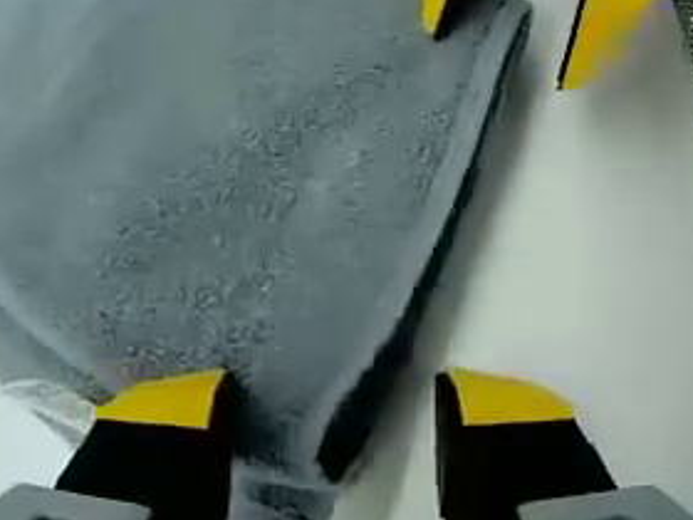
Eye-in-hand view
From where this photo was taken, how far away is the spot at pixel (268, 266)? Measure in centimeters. 13.8 cm
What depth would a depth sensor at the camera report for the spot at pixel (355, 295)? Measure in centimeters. 13.2 cm
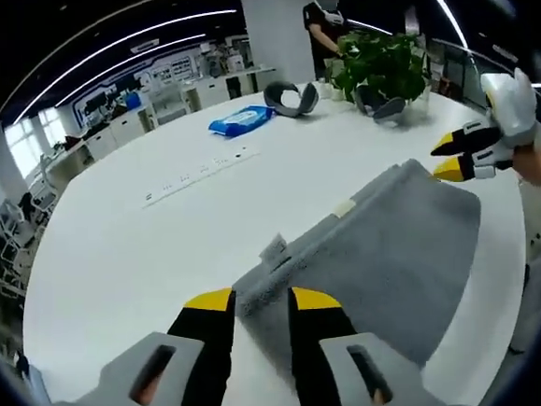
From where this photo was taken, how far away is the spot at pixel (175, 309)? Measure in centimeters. 17.5 cm
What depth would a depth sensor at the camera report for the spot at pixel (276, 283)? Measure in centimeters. 18.3 cm
